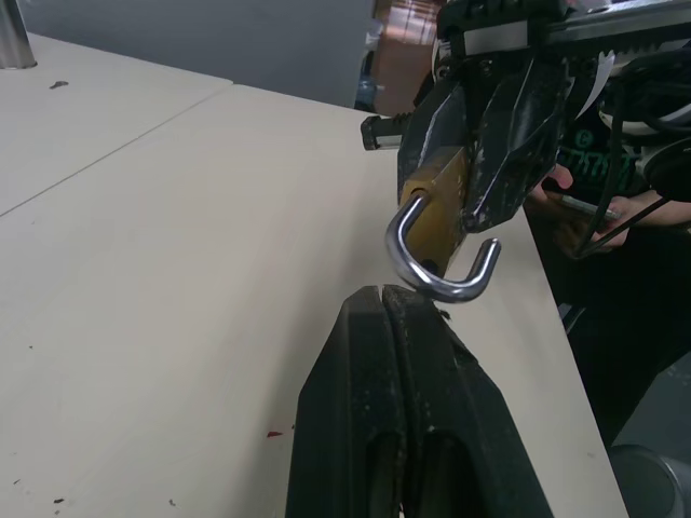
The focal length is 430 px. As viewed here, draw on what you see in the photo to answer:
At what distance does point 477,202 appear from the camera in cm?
10.3

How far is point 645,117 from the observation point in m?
0.230

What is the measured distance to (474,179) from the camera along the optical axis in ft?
0.350

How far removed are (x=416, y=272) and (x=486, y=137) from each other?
0.041 metres

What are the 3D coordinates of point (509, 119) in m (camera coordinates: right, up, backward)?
(0.039, 0.034, -0.101)

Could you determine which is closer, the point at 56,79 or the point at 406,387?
the point at 406,387

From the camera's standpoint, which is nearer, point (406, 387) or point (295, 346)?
point (406, 387)

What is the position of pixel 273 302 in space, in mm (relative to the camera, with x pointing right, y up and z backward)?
(-42, -24, -247)

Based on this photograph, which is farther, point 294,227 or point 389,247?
point 294,227

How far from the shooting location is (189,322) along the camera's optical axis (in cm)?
22.3

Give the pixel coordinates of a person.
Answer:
(646, 212)

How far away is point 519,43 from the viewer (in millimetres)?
118

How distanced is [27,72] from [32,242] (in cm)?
34.8

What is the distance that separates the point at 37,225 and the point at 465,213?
0.273 metres

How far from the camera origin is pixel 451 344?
0.070 metres

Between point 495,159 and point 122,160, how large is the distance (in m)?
0.337

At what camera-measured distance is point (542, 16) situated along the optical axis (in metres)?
0.117

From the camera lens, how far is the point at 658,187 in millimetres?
268
